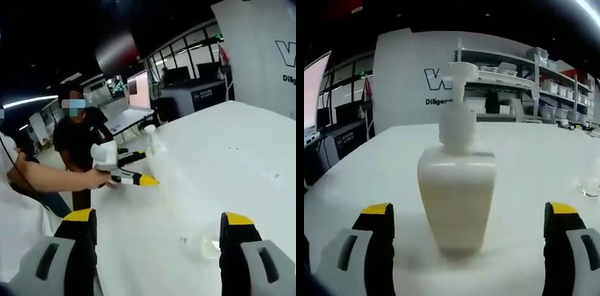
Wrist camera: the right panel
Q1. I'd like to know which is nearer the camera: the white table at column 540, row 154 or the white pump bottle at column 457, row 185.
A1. The white pump bottle

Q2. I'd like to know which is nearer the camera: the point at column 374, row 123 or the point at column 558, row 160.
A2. The point at column 558, row 160

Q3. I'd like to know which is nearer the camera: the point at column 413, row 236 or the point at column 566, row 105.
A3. The point at column 413, row 236

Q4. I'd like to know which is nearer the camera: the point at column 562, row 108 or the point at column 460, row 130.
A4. The point at column 460, row 130

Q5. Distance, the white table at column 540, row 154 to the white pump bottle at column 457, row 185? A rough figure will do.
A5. 435 millimetres

